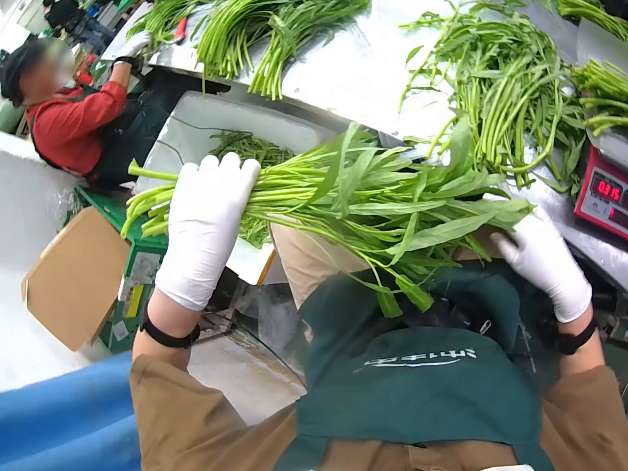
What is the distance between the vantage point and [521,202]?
286 mm

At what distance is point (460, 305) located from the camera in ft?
1.477

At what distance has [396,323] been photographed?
1.417ft

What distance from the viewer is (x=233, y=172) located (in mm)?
286

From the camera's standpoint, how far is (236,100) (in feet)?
2.789

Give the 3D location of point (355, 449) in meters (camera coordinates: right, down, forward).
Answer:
(0.031, 0.177, 0.189)

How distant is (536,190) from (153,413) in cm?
61.3

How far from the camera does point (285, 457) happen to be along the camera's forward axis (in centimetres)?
18.5

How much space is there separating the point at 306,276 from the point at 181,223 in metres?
0.320

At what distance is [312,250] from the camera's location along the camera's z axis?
1.724 feet

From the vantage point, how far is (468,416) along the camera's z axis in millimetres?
196

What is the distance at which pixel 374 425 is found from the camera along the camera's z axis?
213 mm

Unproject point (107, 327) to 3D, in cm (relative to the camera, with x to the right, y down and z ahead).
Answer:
(-65.4, 27.6, 69.8)

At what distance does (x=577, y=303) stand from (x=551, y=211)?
19.5 cm

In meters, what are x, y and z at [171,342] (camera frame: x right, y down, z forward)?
(-0.167, 0.121, 0.288)
